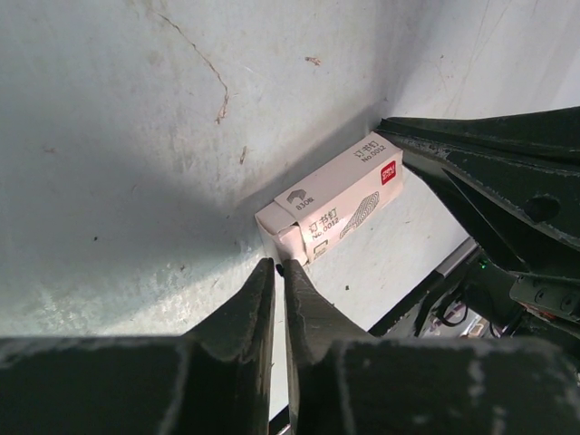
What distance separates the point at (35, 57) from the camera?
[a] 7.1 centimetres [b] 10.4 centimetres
[a] 7.1 centimetres
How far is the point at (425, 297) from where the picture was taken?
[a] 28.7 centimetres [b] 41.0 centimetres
[b] 41.0 centimetres
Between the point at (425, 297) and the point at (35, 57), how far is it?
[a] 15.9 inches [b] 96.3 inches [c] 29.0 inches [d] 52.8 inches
[a] 15.9 inches
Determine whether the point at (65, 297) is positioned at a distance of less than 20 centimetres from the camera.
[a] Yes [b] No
[a] Yes
